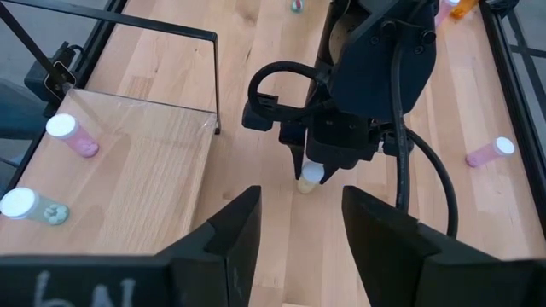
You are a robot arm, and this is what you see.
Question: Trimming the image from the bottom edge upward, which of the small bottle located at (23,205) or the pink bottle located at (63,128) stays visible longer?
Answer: the pink bottle

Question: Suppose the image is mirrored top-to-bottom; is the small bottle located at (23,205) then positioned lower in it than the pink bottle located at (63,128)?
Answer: no

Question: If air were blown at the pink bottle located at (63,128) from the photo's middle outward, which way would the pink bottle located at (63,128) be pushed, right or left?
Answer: left

